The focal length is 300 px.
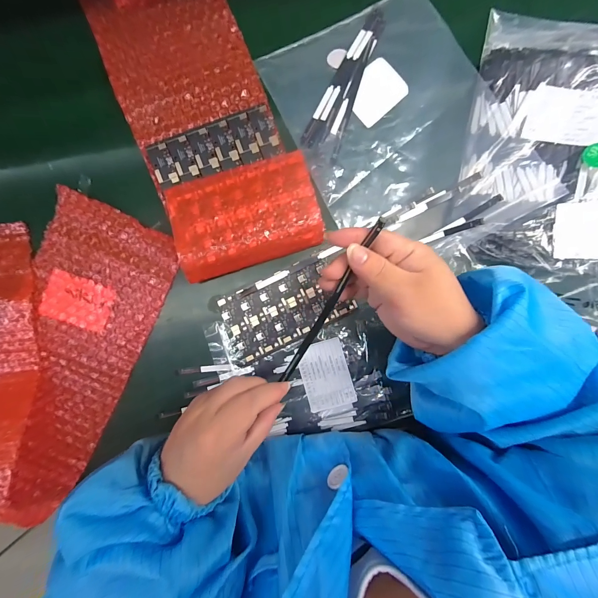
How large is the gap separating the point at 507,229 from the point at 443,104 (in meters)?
0.150

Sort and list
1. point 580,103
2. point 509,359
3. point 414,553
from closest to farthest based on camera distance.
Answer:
point 414,553 < point 509,359 < point 580,103

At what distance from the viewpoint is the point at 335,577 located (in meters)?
0.165

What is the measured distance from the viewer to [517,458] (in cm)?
21.4

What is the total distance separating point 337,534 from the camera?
0.597ft

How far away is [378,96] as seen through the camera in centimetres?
32.1

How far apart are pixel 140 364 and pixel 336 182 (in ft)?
0.936

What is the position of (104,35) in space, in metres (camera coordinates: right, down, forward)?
(-0.206, -0.280, 0.321)

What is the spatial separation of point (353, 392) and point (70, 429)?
0.991 feet

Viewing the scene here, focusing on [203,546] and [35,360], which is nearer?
[203,546]

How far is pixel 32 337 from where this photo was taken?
12.39 inches

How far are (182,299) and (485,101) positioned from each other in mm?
380

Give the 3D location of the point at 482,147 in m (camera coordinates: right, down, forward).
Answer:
(0.192, -0.158, 0.316)

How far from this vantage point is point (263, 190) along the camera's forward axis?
0.302 meters

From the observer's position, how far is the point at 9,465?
0.276 m

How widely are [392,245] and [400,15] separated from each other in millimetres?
293

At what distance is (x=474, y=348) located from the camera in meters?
0.188

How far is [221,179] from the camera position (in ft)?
1.020

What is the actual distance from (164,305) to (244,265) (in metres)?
0.100

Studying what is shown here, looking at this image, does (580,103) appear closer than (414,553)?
No

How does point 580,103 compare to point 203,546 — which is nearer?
point 203,546

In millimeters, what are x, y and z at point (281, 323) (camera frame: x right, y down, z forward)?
(-19, 26, 326)

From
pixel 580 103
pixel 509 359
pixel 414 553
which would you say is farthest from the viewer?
pixel 580 103
